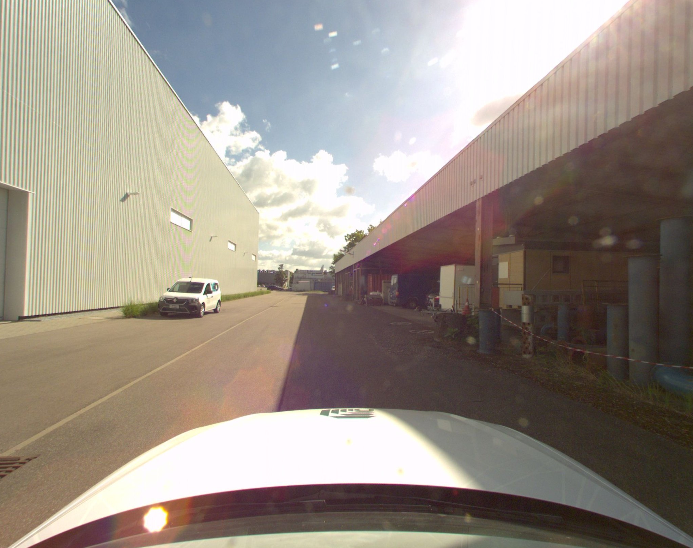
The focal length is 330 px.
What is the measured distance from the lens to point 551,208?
47.6 feet

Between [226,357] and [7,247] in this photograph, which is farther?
[7,247]

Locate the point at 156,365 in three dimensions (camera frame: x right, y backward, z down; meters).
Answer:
(-3.84, -6.55, 1.82)

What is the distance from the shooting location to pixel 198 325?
41.1 feet

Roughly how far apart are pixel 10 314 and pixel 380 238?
17900 millimetres

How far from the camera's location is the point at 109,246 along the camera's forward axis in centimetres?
1592

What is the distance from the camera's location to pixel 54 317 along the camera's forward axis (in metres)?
12.2

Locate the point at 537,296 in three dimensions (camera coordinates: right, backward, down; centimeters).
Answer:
(446, -778, 53)

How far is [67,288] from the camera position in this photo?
13.1m

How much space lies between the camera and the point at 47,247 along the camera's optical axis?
12.1 meters

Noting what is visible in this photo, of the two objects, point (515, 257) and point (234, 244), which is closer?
point (515, 257)

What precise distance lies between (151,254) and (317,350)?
16937 millimetres

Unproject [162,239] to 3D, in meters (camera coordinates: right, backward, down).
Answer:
(-12.11, -21.61, -2.23)

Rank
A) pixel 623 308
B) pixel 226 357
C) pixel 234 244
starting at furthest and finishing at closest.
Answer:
pixel 234 244
pixel 226 357
pixel 623 308

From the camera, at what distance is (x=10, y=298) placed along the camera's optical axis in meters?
11.1

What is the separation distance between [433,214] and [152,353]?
395 inches

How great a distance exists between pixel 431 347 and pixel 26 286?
13.6m

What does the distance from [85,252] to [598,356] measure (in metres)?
17.9

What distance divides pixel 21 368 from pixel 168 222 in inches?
731

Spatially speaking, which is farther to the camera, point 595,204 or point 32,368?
point 595,204

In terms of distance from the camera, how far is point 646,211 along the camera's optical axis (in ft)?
46.1

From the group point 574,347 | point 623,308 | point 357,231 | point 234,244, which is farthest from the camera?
point 357,231

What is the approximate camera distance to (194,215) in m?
27.3
